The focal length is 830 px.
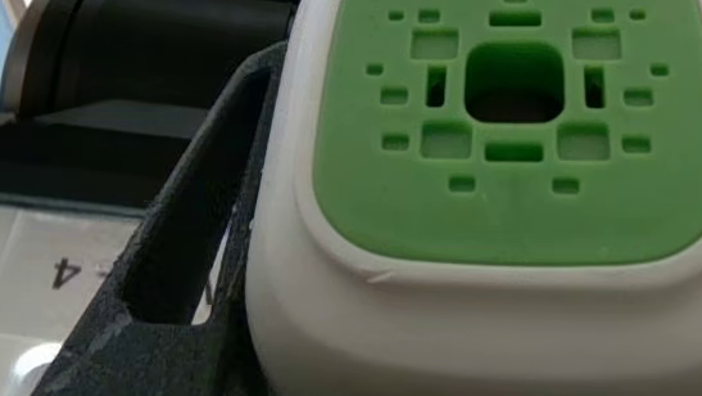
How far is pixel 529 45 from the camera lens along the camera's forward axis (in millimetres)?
84

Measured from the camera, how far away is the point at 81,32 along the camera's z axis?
0.388m

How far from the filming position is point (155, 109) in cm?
36.7

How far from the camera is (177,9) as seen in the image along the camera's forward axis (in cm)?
40.2

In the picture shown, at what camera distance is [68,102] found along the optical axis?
377 mm

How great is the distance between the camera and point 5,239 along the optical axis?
0.319m

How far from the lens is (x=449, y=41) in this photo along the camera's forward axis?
87 millimetres

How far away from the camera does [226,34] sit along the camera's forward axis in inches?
15.50

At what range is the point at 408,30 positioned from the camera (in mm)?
87

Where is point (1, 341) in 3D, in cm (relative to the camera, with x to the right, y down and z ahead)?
(-11.9, 4.8, 30.1)
